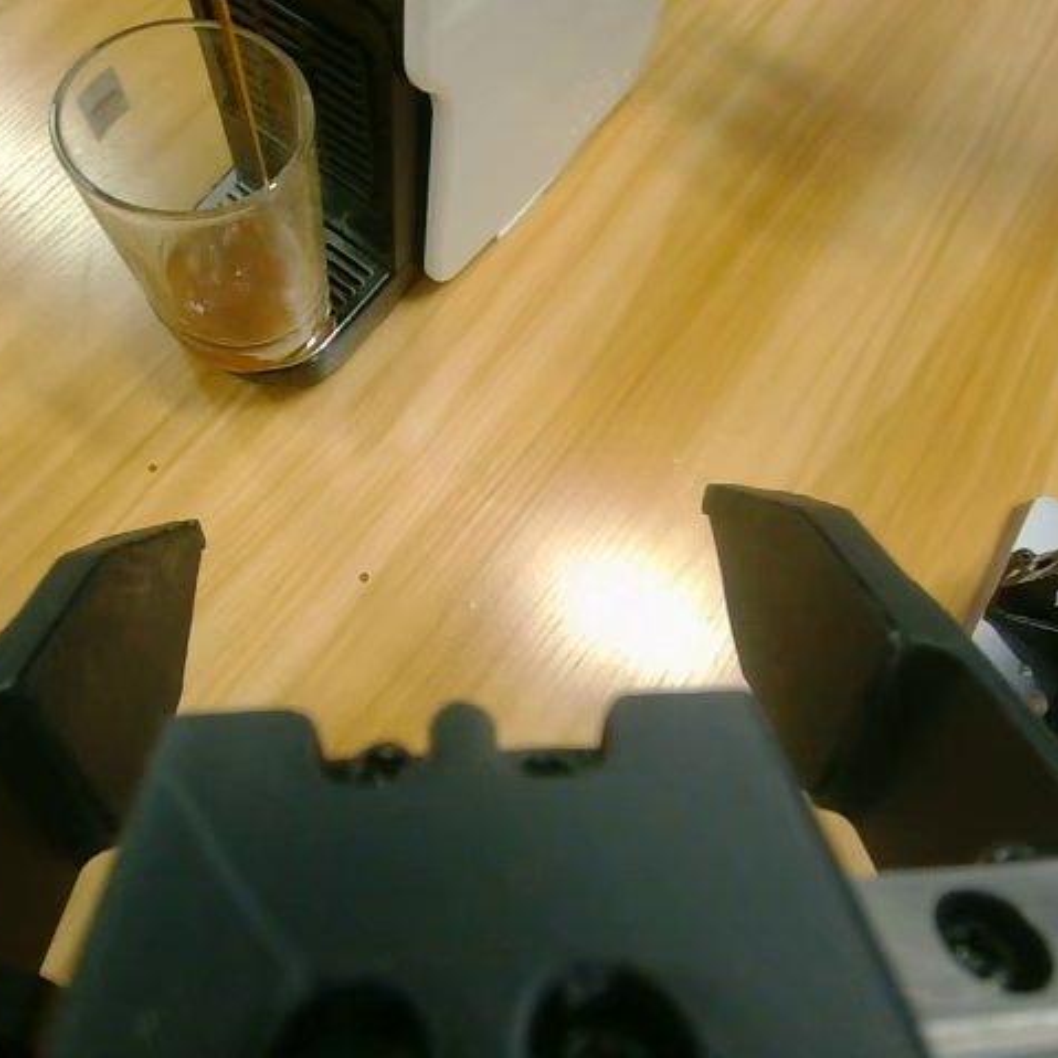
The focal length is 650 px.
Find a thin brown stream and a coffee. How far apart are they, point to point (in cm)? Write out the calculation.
Thin brown stream: pixel (230, 38), depth ≈ 19.8 cm
Coffee: pixel (233, 314), depth ≈ 21.9 cm
Gap in the image plane ≈ 7.7 cm
Depth gap = 21.9 − 19.8 = 2.1 cm
Distance = √(gap in the image plane² + depth gap²) = √(7.7² + 2.1²) = 8.0 cm
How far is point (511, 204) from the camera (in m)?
0.297
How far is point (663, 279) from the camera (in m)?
0.313
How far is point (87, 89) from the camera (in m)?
0.184
